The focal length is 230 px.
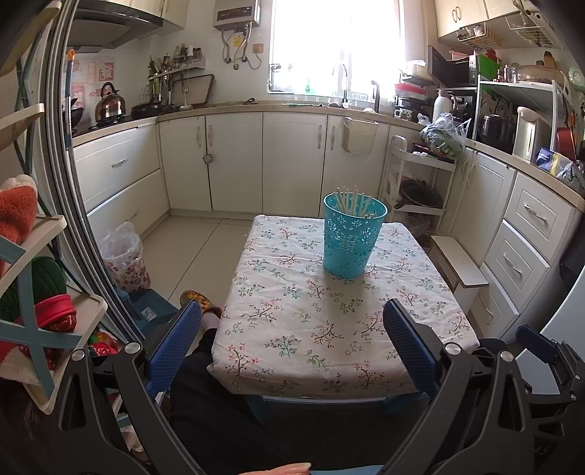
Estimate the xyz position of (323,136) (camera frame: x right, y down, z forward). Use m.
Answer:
(0.185, -0.578, 1.202)

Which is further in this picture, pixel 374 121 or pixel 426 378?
pixel 374 121

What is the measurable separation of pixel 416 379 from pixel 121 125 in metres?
1.426

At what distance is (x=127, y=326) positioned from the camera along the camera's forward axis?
0.522m

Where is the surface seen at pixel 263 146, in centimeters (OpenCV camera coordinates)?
(-16.3, -53.7, 126.0)

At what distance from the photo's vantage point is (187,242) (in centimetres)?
130.6

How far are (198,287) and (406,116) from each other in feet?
5.311

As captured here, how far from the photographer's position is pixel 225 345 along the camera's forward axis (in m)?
0.324

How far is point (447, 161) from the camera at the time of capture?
94.5cm

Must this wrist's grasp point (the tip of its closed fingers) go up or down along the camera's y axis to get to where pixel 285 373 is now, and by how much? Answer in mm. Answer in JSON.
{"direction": "down", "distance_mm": 169}

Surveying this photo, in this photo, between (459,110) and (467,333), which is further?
(459,110)

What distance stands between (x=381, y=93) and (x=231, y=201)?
1.495 metres

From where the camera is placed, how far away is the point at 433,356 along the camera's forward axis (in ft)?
0.203

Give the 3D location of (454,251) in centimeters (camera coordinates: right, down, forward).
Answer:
(79.7, 6.9, 88.5)

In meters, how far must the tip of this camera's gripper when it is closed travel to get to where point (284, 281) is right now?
0.349

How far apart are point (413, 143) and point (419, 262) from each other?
0.933 m

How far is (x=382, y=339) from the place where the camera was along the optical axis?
34.5 centimetres

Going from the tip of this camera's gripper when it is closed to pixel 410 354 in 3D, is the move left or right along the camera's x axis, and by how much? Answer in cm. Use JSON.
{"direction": "right", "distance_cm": 5.1}

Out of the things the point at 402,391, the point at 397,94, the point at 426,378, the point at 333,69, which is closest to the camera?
the point at 426,378

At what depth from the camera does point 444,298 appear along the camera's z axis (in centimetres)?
41.4

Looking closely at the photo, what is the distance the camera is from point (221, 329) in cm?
35.3

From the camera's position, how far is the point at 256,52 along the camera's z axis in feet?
4.356

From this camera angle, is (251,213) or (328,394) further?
(251,213)

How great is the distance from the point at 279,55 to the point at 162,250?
5.587 feet

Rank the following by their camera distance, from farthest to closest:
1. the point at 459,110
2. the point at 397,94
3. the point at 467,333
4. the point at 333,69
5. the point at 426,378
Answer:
the point at 333,69
the point at 397,94
the point at 459,110
the point at 467,333
the point at 426,378

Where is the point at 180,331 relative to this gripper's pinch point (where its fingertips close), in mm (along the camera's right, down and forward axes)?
(-51, 9, -41)

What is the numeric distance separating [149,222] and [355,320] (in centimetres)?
144.2
